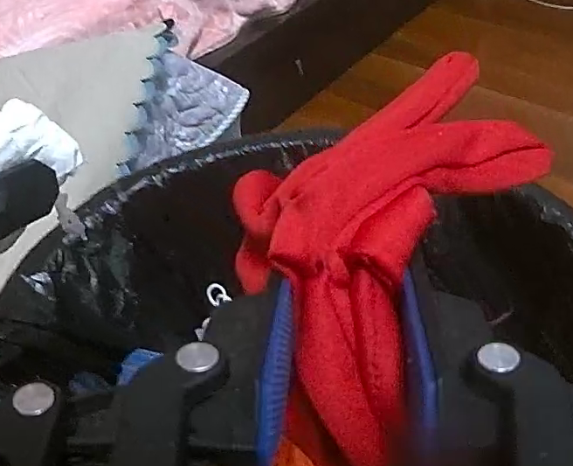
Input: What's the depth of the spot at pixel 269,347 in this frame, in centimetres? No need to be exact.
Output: 9 centimetres
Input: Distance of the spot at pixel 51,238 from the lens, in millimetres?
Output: 310 millimetres
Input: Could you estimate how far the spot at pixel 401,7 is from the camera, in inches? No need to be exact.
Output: 53 inches
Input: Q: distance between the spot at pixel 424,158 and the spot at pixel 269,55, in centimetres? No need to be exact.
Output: 100 centimetres
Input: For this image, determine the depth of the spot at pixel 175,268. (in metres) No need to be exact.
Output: 0.36 metres
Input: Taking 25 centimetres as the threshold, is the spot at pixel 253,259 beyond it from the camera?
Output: No
